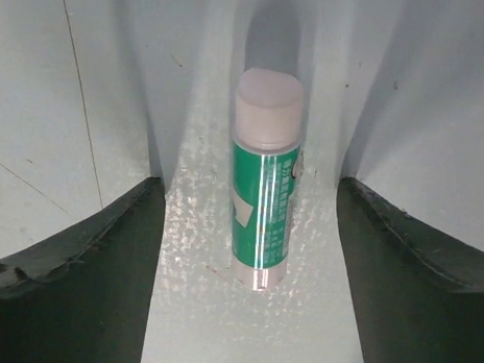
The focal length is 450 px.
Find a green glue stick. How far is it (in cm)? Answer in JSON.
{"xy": [267, 131], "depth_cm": 11.6}
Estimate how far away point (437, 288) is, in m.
0.070
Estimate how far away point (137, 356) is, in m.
0.115
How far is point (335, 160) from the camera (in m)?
0.141
